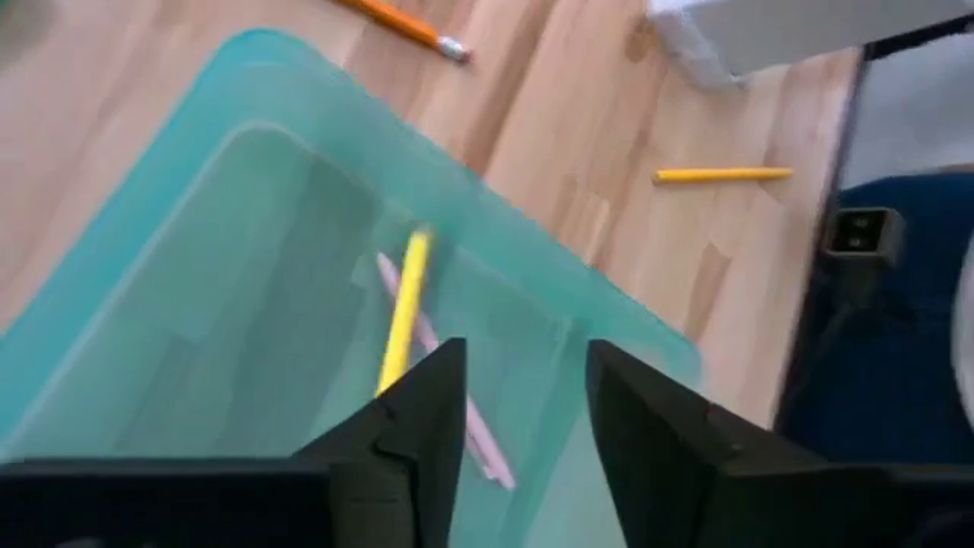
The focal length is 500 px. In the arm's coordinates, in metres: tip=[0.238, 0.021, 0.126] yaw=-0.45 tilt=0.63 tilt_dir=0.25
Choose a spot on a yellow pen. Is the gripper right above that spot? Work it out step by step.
Yellow pen: at (402, 311)
Going straight down, the gripper lands at: (366, 329)
Error right in the image ≈ 0.017 m
Error up in the image ≈ 0.009 m
Image right, in the arm's axes = (cos(yaw), sin(yaw)) = (cos(-0.45), sin(-0.45)) = (0.900, -0.435)
Image up, in the arm's axes = (-sin(yaw), cos(yaw)) = (0.435, 0.900)
Move = error right × image right + error up × image up = 0.017 × (0.900, -0.435) + 0.009 × (0.435, 0.900) = (0.019, 0.001) m
New position = tip + move = (0.238, 0.021) + (0.019, 0.001) = (0.257, 0.022) m
Distance to move = √(0.019² + 0.001²) = 0.019 m
Lined up (within 0.02 m)? 0.019 < 0.02, so yes
